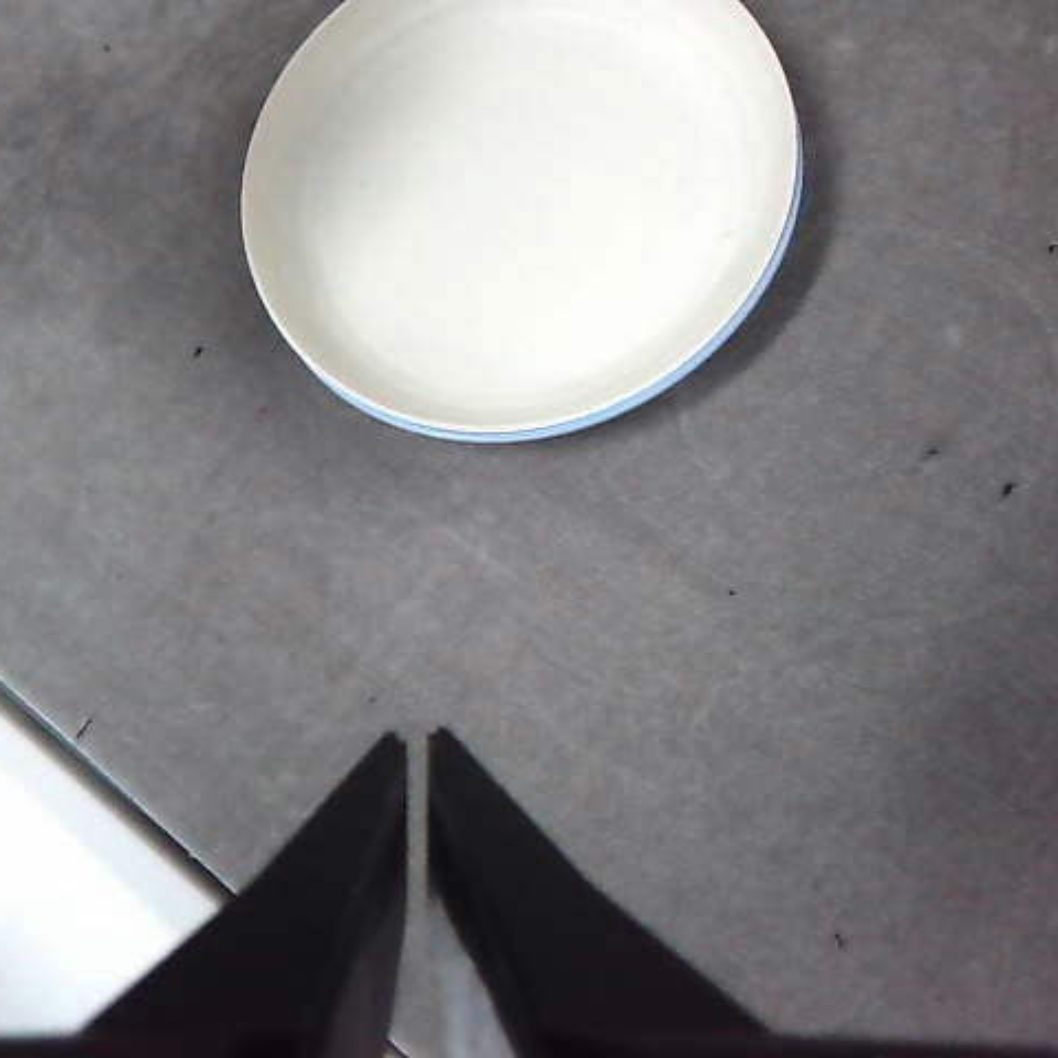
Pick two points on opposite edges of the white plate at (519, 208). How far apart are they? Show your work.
Actual size ≈ 20.3 cm
Edge pixels: (243, 220), (792, 220)
Size in the image = 792 − 243 = 549 px
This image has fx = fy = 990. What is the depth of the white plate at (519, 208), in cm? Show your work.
Depth = focal length × actual size / size in the image = 990 × 20.3 / 549 = 36.6 cm
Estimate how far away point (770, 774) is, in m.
0.308
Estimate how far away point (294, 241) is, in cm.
40.1
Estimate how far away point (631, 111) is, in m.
0.386
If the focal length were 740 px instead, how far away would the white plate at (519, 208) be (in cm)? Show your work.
Depth = focal length × actual size / size in the image = 740 × 20.3 / 549 = 27.4 cm
